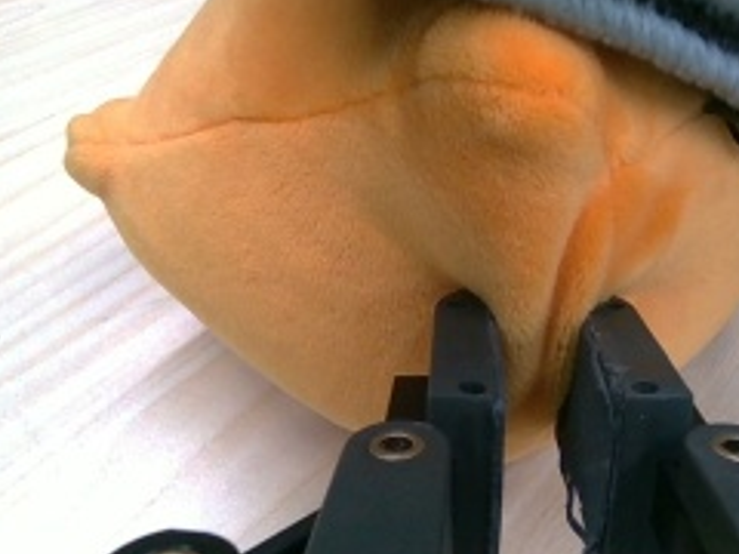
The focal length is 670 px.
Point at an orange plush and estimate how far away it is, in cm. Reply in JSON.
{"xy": [377, 149], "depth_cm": 10.4}
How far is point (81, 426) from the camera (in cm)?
15.0
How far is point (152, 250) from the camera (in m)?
0.113
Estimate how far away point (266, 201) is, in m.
0.098
